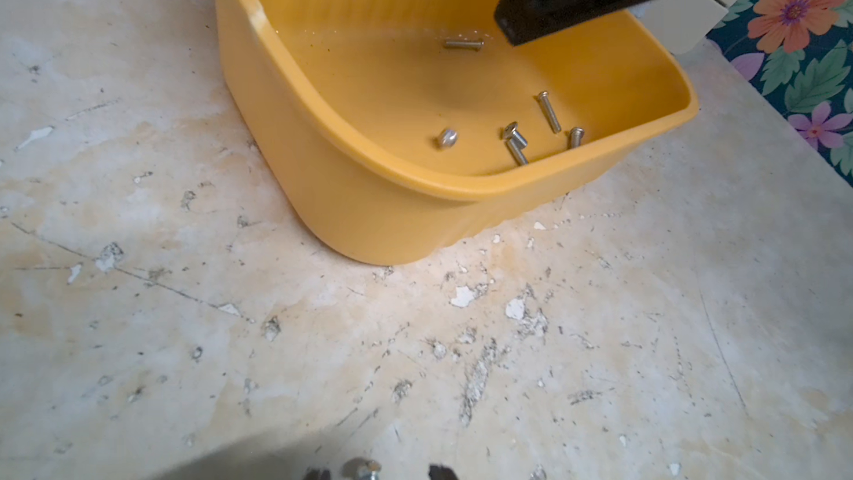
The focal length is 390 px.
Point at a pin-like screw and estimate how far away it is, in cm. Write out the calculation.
Location: (545, 103)
Endpoints: (540, 92), (559, 132)
Span in the image = √((559 − 540)² + (132 − 92)²) = 44 px
Physical span ≈ 3.1 cm
Distance from the camera = focal length × physical span / span in the image = 390 × 3.1 / 44 = 27.5 cm
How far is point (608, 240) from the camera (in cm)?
23.8
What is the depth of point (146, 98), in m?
0.168
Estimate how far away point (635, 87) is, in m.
0.245
